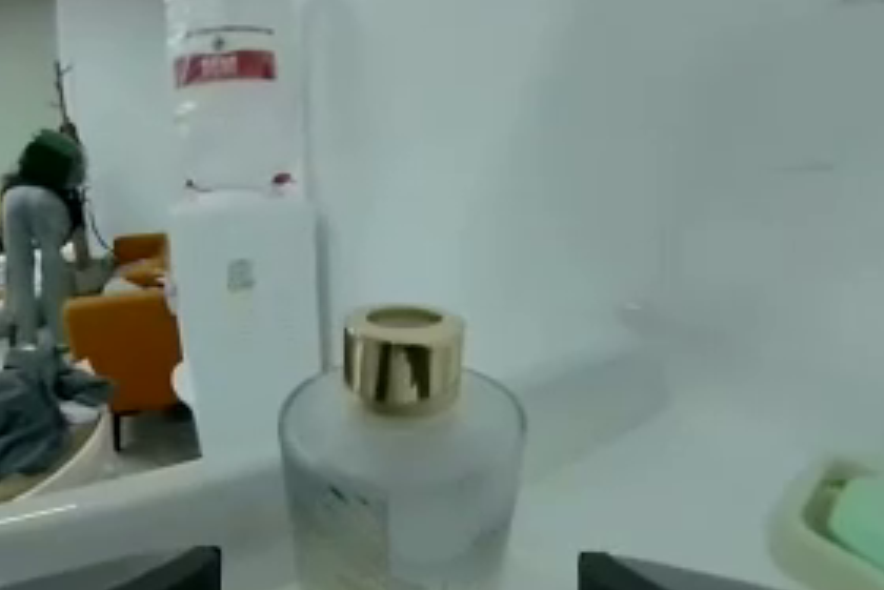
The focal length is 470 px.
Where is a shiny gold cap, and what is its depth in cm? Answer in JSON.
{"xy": [402, 354], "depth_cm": 11.4}
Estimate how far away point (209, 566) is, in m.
0.081
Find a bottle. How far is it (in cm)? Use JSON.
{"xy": [402, 449], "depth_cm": 11.3}
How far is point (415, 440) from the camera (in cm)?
11.5
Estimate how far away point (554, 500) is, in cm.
20.1
